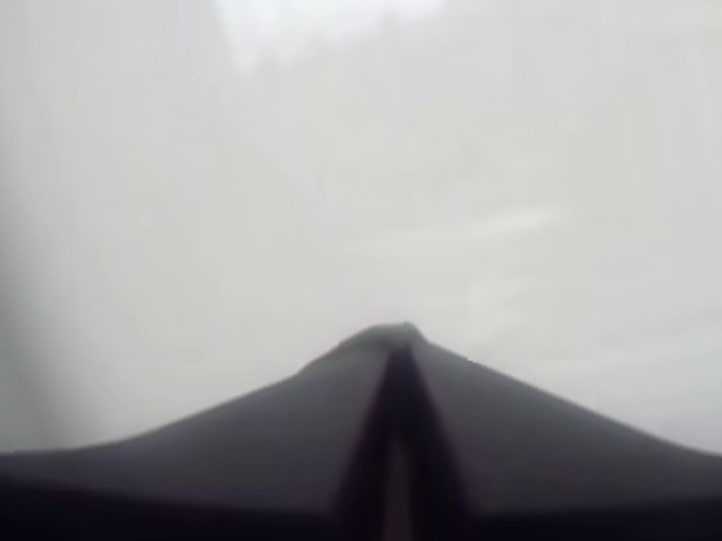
Behind the spot at pixel column 576, row 313, at a greater camera distance, sits the spot at pixel column 222, row 331, by 0.122 meters.
The spot at pixel column 240, row 82 sits 0.678 meters from the camera.
The spot at pixel column 102, row 325 and the spot at pixel column 205, row 300 sit about 0.171 meters from each other.
